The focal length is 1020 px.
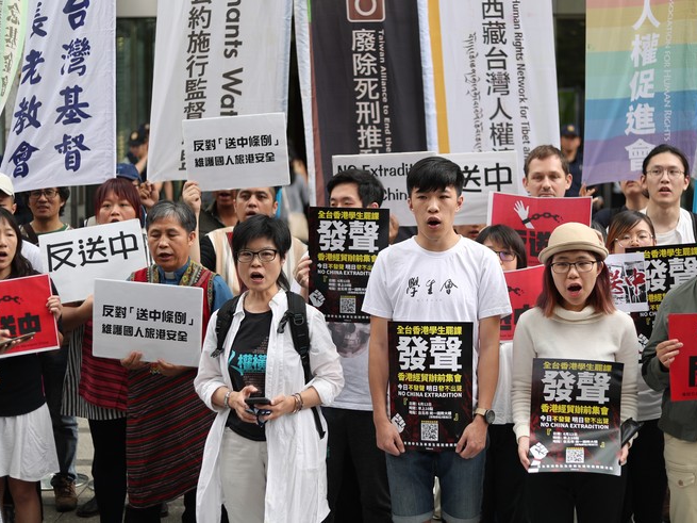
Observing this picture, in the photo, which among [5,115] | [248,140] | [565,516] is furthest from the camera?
[5,115]

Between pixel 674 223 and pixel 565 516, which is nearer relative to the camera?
pixel 565 516

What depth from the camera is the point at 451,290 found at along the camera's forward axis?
4.62m

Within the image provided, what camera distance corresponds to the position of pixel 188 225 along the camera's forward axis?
215 inches

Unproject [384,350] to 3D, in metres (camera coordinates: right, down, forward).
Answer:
(0.17, 0.42, 4.74)

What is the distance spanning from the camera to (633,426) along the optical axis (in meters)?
4.50

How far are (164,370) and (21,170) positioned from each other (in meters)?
2.61

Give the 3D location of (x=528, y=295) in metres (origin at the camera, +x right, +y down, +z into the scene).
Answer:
(0.94, 0.18, 5.30)

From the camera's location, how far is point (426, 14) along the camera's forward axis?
7471mm

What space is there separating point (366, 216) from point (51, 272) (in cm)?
195

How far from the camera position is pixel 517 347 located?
4.67 meters

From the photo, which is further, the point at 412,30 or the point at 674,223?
the point at 412,30

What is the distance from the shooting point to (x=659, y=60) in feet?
23.8

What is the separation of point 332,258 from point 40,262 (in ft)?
6.34

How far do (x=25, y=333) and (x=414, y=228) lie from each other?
279 cm

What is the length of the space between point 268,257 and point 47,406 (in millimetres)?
1889

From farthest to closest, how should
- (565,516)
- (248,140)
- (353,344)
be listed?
(248,140)
(353,344)
(565,516)

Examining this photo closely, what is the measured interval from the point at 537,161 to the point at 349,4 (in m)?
2.20

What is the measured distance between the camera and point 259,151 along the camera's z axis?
6.64m

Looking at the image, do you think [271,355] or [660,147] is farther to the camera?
[660,147]

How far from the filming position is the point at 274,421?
15.4ft

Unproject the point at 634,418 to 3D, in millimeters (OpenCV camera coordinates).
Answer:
(1290, 705, 4532)

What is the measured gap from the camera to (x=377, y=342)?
4733 millimetres
